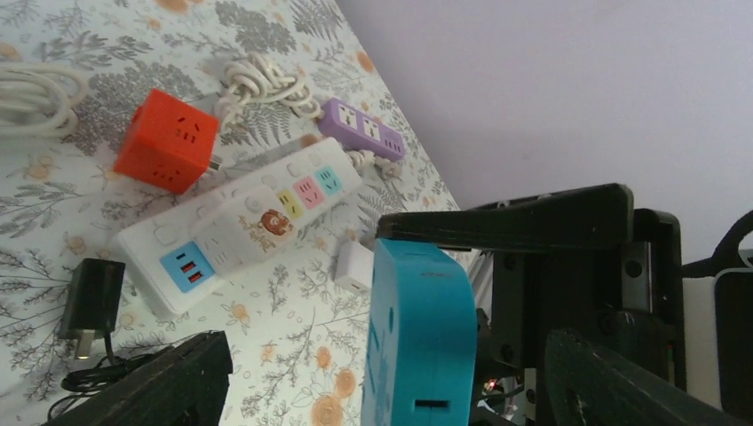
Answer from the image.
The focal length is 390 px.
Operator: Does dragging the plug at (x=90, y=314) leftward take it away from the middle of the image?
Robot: Yes.
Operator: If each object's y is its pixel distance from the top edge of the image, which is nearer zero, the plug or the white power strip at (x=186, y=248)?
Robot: The white power strip.
